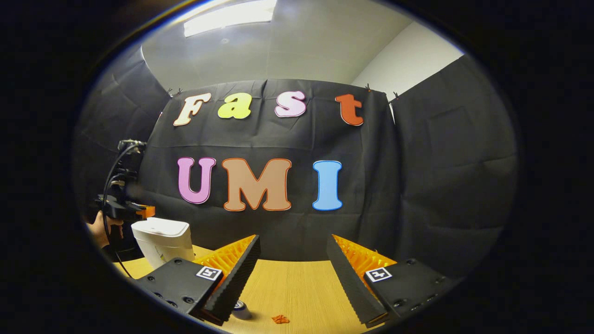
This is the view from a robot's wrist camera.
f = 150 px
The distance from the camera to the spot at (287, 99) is 85.1 cm.
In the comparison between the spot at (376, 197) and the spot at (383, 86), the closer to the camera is the spot at (376, 197).
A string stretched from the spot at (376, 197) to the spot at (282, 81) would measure 110.1 cm.
